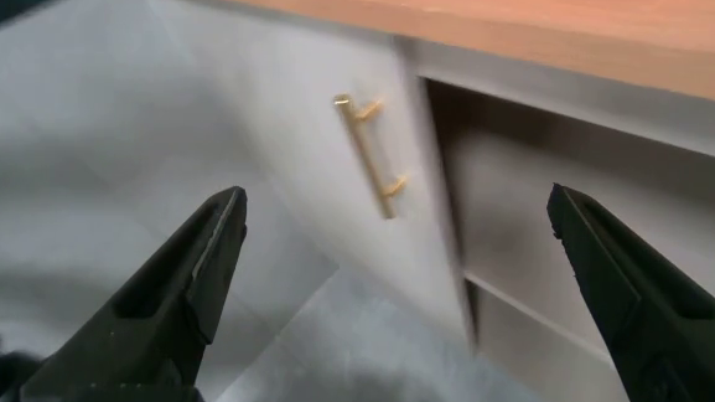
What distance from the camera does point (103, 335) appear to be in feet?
0.227

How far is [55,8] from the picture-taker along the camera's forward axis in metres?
0.462

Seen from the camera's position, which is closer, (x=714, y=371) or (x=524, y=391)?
(x=714, y=371)

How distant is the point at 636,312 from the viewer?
0.261ft

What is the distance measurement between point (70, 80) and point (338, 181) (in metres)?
0.349

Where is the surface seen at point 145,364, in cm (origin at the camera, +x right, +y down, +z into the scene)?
(-3.5, 2.7, 6.7)

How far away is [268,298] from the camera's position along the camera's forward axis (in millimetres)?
919

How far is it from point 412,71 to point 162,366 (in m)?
0.241

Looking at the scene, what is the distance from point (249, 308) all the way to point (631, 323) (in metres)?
0.885

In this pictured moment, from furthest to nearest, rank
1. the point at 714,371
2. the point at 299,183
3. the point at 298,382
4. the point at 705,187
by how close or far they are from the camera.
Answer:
the point at 298,382
the point at 299,183
the point at 705,187
the point at 714,371

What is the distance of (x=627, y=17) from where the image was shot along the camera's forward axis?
15.5cm

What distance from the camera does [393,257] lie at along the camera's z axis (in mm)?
604

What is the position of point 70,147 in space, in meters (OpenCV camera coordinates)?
(-0.375, -0.070, 0.537)

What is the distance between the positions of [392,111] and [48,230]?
20.82 inches

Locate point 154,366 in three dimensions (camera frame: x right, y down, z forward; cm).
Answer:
(-3.5, 2.8, 7.0)

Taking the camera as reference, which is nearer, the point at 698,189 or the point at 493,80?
the point at 493,80

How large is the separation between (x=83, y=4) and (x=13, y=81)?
0.386 ft

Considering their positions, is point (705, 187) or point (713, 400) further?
point (705, 187)

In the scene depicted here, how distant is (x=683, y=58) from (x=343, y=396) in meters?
0.869

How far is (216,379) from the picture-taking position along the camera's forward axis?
94.1cm

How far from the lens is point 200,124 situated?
65.0cm

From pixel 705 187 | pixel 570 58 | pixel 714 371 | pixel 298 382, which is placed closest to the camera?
pixel 714 371

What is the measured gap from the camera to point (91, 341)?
6.8 cm
